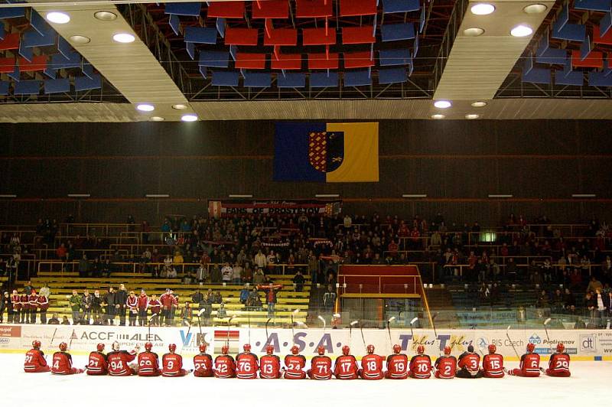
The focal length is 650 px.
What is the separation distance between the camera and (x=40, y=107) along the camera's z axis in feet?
87.6

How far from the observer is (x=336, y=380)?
56.5 feet

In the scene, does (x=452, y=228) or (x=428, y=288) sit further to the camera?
(x=452, y=228)

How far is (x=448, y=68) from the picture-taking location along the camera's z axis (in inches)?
802

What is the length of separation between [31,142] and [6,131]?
5.61 feet

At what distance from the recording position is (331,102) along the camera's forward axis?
25297 mm

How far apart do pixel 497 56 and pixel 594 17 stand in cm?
389

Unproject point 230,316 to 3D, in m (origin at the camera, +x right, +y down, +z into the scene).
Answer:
(-2.47, 3.69, 21.14)

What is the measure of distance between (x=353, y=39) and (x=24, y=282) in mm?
20567

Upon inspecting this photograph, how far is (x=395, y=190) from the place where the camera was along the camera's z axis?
34406mm

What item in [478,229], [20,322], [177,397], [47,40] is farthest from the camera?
[478,229]

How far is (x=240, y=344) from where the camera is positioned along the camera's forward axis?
20.7 m

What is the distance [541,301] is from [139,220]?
21.3m

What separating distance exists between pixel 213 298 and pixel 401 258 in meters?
11.7

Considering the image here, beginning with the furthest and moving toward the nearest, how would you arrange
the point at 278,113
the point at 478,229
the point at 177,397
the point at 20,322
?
the point at 478,229 → the point at 278,113 → the point at 20,322 → the point at 177,397

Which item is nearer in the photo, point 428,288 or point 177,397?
point 177,397

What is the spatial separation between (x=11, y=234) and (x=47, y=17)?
22.0m

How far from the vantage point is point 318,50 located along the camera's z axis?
2477 centimetres

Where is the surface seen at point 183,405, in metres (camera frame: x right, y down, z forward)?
(-2.52, 4.19, 13.36)

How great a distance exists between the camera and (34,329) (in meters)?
22.0

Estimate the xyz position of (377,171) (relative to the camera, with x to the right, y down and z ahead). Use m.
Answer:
(3.73, -1.66, 33.69)

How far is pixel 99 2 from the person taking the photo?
12.7 m
